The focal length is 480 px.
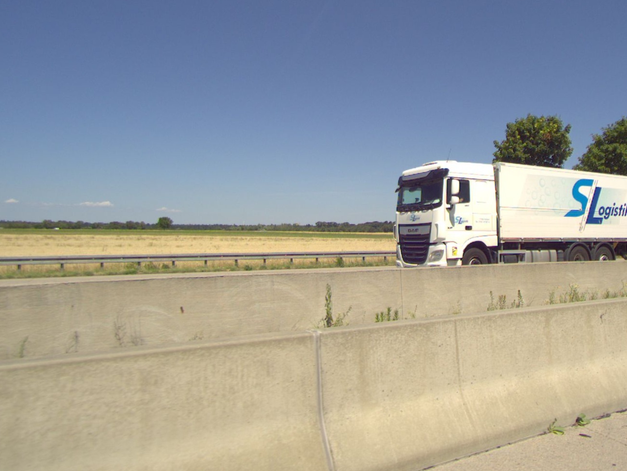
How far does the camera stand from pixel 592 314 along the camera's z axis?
392 centimetres

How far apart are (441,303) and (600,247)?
13378mm

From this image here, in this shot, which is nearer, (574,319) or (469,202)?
(574,319)

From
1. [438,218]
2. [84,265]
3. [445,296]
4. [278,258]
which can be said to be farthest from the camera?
[278,258]

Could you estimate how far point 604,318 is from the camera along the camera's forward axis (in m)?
3.98

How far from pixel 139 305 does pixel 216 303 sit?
0.68 m

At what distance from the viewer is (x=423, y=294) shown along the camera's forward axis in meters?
5.88

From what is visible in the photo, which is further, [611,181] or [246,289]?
[611,181]

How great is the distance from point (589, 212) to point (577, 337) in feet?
47.1

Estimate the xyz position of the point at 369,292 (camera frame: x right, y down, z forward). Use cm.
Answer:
(67, 64, 556)

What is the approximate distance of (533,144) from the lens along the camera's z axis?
32.3 meters

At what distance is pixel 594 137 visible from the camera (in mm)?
40149

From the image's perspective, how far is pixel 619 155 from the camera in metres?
37.0

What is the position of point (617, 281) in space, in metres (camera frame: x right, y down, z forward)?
(5.09, 0.74, 7.49)

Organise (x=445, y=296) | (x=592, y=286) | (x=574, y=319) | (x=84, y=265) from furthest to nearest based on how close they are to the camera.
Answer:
(x=84, y=265) > (x=592, y=286) > (x=445, y=296) > (x=574, y=319)

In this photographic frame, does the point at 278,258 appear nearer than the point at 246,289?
No

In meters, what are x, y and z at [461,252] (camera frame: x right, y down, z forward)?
(4.64, 0.52, 14.46)

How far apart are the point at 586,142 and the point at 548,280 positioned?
39333 mm

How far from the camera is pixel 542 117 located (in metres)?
33.4

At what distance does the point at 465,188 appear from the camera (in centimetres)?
1655

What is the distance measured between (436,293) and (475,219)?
868 cm

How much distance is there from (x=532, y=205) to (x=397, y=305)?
36.3 ft

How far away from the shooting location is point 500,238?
14.1 meters
